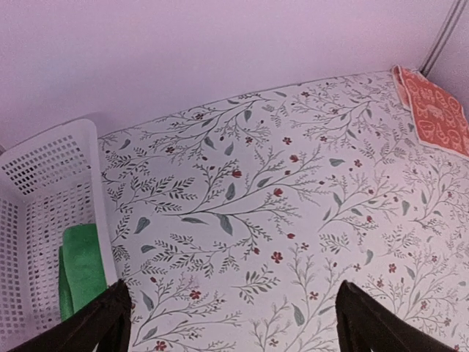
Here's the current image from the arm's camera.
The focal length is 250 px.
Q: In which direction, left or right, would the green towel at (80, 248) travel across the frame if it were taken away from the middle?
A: left
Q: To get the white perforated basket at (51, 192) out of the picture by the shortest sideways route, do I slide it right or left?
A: left
